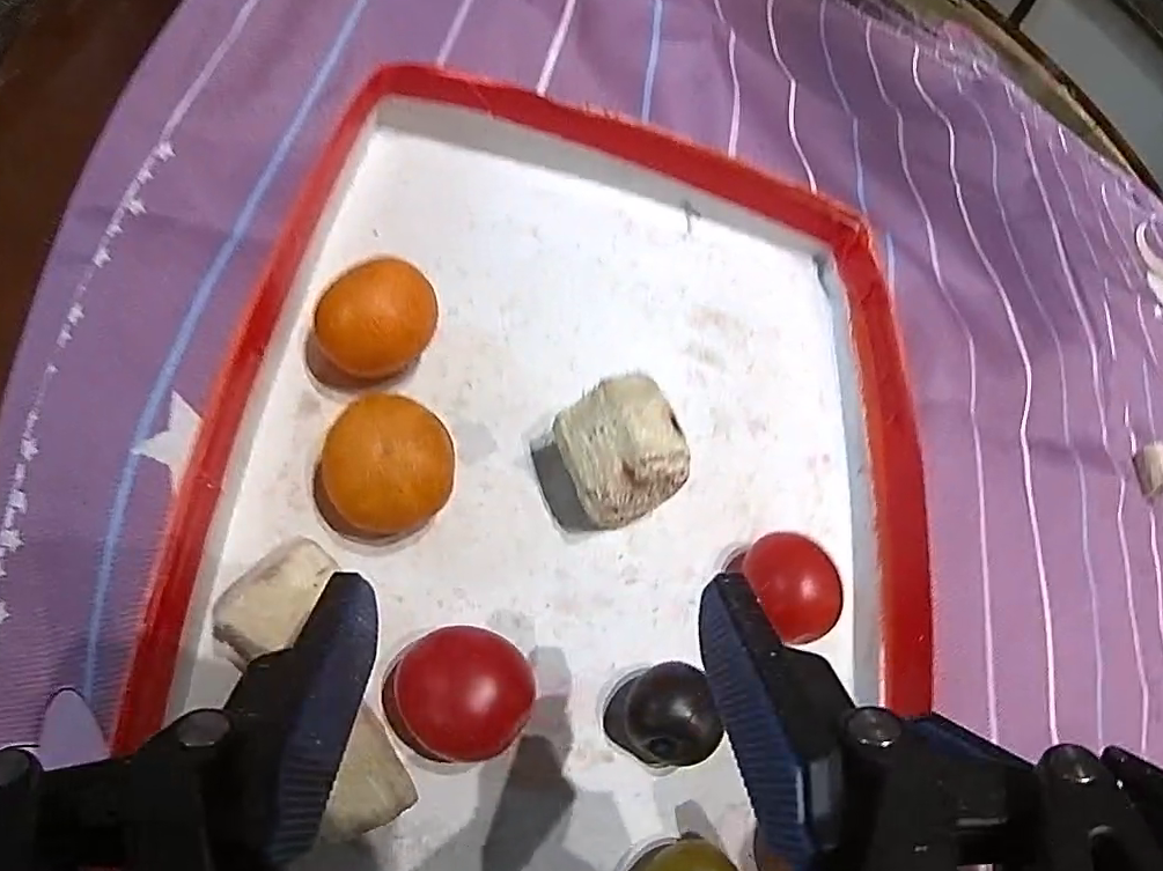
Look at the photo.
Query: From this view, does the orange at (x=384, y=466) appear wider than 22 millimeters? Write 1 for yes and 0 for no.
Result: 1
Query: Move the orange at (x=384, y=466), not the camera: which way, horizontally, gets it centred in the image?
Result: right
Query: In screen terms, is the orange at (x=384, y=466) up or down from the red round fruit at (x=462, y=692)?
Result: up
